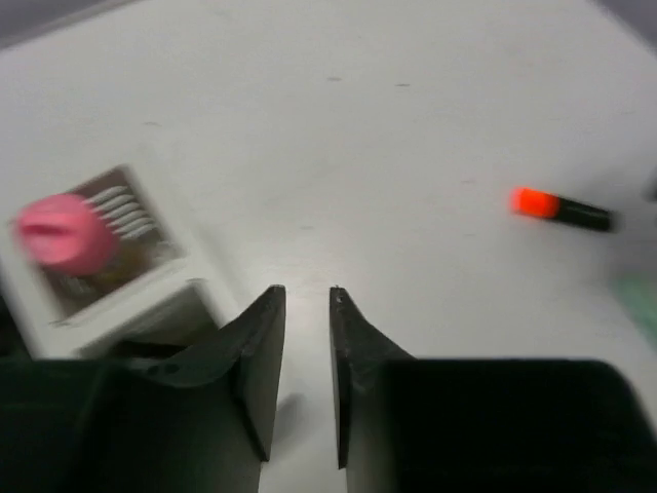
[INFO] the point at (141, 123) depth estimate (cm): 42
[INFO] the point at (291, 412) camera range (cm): 33
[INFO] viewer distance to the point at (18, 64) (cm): 44
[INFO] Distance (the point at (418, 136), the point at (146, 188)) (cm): 30
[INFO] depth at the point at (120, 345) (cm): 24
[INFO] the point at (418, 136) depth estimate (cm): 44
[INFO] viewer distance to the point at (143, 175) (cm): 26
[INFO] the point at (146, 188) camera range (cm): 25
